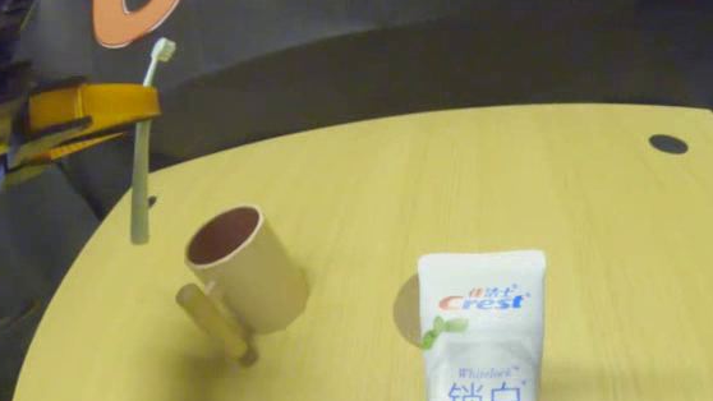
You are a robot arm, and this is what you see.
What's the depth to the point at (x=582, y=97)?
The point at (x=582, y=97) sits about 57.3 cm away.
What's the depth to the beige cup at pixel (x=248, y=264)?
The beige cup at pixel (x=248, y=264) sits about 31.6 cm away.
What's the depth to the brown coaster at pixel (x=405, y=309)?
The brown coaster at pixel (x=405, y=309) sits about 32.5 cm away.
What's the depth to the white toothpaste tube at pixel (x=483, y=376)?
The white toothpaste tube at pixel (x=483, y=376) sits about 9.8 cm away.
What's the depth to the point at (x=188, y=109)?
The point at (x=188, y=109) sits about 76.4 cm away.
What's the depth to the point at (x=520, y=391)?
The point at (x=520, y=391) sits about 9.4 cm away.
